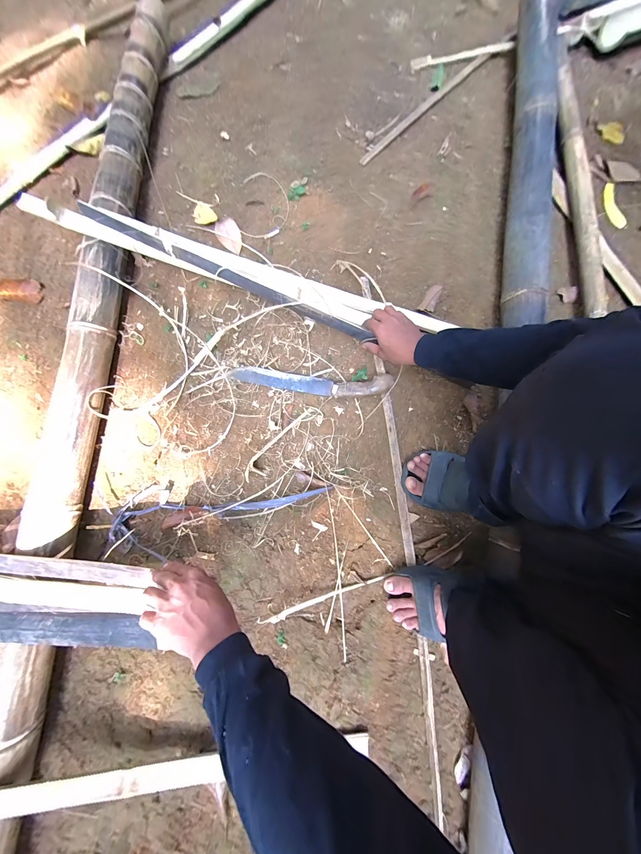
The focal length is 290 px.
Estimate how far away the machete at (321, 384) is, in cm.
62.2
